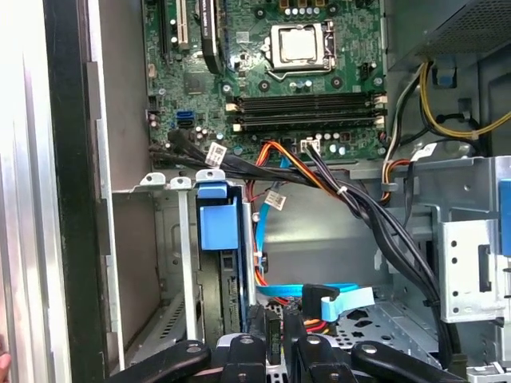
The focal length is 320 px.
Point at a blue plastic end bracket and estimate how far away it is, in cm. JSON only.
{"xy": [219, 219], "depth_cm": 18.9}
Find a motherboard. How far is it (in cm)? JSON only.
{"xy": [245, 73], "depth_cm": 32.5}
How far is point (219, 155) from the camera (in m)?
0.257
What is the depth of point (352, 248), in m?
0.352
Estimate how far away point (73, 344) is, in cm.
17.2
